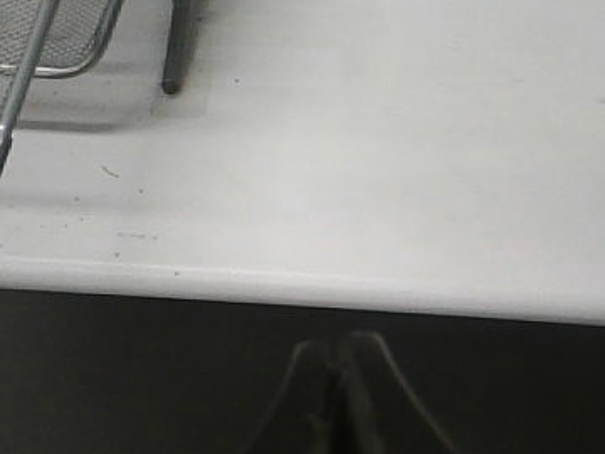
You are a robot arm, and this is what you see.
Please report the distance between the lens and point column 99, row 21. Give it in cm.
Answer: 41.2 cm
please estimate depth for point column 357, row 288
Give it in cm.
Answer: 40.1 cm
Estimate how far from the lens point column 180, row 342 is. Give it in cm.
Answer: 111.4 cm
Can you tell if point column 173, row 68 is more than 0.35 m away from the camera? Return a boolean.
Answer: true
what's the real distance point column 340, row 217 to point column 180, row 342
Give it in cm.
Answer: 73.5 cm
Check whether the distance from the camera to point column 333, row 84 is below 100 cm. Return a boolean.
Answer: true
